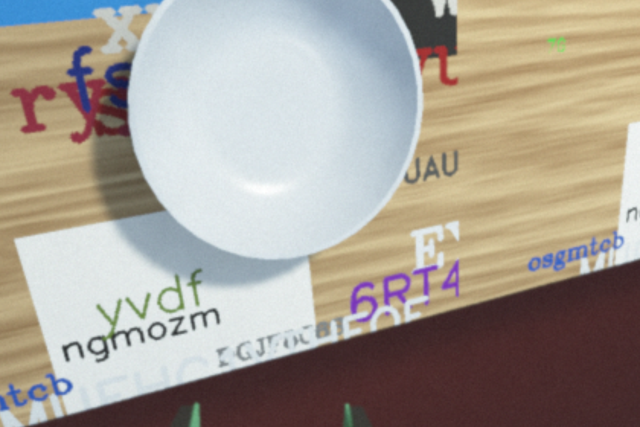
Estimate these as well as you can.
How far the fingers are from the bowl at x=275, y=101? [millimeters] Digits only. 193
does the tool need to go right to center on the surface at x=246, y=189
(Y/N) N
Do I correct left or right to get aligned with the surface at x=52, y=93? left
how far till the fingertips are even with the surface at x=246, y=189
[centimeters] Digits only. 17.5
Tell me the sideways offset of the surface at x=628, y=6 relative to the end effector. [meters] right 0.230
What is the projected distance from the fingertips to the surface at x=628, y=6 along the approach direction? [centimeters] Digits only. 26.3
